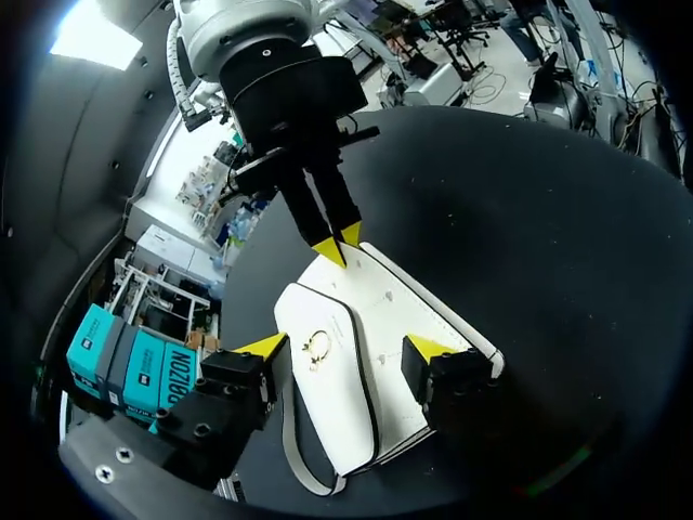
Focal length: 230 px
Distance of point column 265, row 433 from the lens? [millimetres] 242 millimetres
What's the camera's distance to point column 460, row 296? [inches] 6 inches
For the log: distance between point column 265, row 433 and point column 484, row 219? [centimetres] 37 centimetres
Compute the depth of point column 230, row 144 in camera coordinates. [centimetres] 383 centimetres
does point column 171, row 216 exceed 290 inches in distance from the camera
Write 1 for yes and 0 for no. 0
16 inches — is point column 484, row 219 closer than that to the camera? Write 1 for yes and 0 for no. 1
